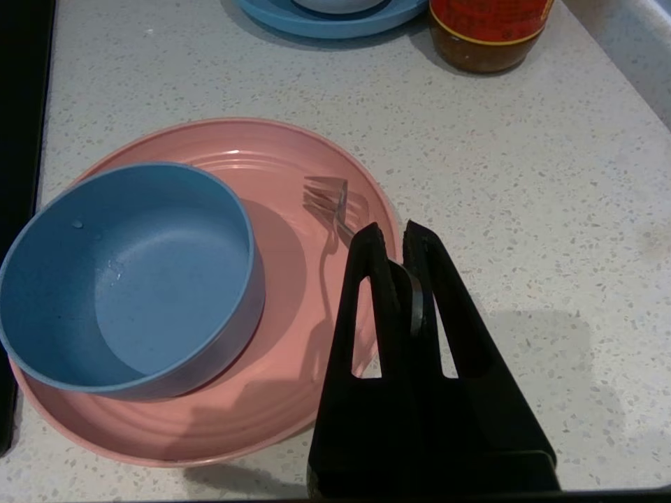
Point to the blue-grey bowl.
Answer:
(127, 279)

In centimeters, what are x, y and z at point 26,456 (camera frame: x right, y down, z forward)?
(-15.2, 10.1, 23.1)

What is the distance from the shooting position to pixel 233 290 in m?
0.258

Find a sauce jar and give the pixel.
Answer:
[487, 34]

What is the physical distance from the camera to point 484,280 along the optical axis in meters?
0.259

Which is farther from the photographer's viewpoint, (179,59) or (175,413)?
(179,59)

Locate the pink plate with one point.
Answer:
(310,362)

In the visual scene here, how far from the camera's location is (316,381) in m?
0.235

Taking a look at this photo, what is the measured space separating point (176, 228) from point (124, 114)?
124 millimetres

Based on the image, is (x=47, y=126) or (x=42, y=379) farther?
(x=47, y=126)

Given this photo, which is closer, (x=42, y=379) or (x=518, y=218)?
(x=42, y=379)

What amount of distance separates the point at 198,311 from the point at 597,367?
0.218 m

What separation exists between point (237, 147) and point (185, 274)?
0.089m

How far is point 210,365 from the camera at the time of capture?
216 mm

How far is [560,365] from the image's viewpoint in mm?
232

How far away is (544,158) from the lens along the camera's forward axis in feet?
0.979

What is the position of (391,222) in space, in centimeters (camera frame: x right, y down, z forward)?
(3.2, -1.6, 25.5)

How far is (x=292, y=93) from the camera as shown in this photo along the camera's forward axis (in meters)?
0.343

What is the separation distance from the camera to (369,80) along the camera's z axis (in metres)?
0.345

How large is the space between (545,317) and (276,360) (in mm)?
150

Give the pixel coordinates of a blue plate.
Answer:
[333, 27]

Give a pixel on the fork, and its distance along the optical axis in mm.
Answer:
(330, 202), 279 mm
